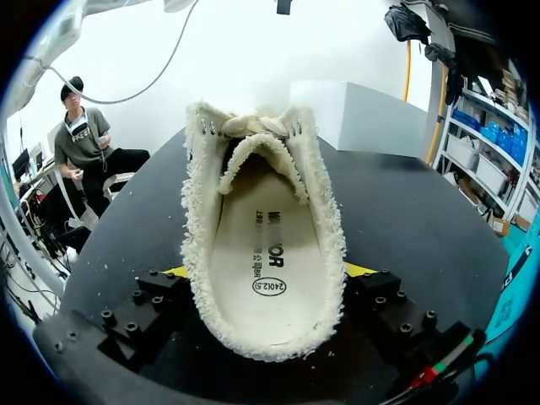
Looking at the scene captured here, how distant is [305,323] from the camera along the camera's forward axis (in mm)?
61

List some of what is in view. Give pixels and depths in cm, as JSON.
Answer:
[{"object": "tongue", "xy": [264, 143], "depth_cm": 10.5}, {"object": "shoe", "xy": [266, 253], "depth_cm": 10.1}]

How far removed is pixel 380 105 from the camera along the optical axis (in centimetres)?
27.3

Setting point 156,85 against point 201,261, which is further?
point 156,85

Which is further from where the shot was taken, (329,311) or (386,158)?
(386,158)

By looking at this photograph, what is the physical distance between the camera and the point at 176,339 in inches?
2.82

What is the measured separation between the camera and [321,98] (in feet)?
1.152

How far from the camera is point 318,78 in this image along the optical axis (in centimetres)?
112.1

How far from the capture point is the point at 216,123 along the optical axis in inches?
4.85

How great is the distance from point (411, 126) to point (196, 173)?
0.475 m

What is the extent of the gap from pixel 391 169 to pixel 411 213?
0.446 ft

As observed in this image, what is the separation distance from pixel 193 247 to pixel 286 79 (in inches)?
55.87

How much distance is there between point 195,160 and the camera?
3.38 inches

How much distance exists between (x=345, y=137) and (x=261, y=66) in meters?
1.159

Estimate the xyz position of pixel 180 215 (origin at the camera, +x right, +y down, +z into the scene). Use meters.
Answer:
(-0.092, 0.015, 0.162)

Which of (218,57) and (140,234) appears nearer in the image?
(140,234)

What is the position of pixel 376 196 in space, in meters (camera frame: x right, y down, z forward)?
(0.138, -0.006, 0.202)

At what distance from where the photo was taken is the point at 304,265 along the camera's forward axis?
0.092 metres
